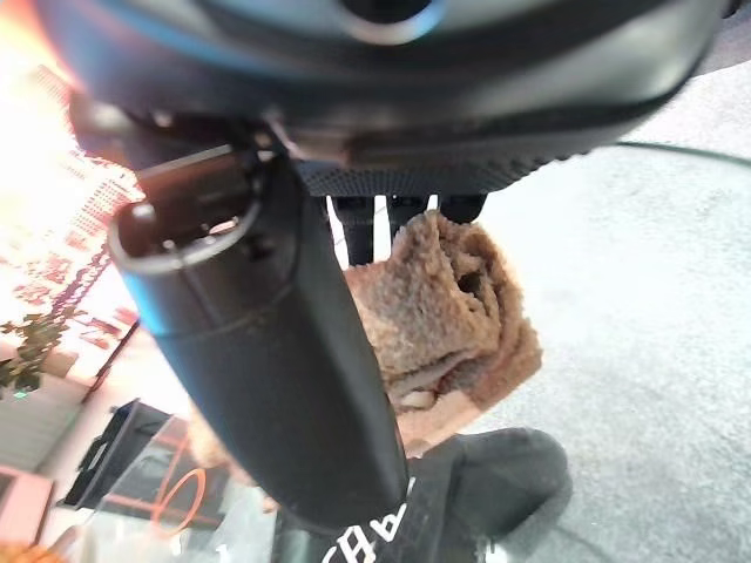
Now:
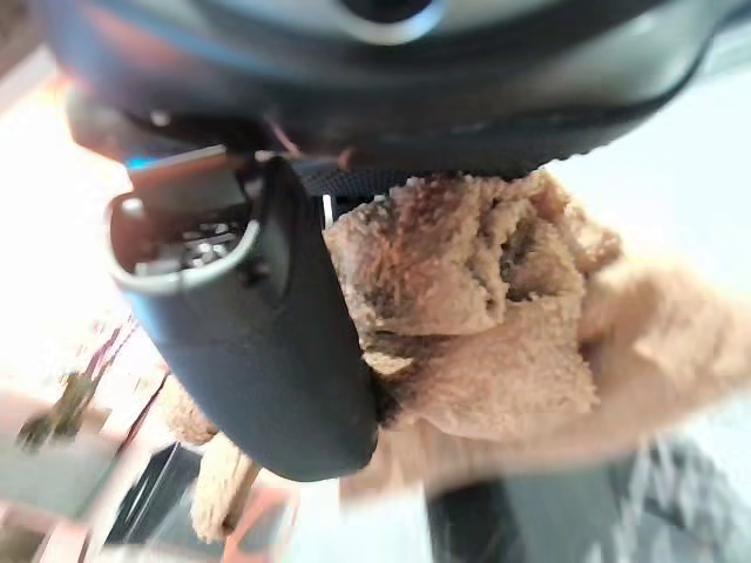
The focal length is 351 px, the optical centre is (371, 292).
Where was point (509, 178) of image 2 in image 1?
on the gripper
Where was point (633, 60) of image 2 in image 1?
on the gripper
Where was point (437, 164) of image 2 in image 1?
on the gripper
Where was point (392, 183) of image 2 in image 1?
on the gripper
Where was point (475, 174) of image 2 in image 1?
on the gripper
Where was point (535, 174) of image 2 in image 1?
on the gripper
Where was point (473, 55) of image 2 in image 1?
on the gripper
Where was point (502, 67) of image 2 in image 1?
on the gripper
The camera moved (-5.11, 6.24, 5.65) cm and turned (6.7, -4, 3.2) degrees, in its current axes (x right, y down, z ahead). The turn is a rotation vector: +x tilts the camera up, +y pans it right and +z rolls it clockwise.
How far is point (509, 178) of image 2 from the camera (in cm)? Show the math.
Match in image 1: it moves with the camera, so can't triangulate
Depth ~ 7.2 cm
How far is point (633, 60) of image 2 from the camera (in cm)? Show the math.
Match in image 1: it moves with the camera, so can't triangulate
Depth ~ 4.3 cm
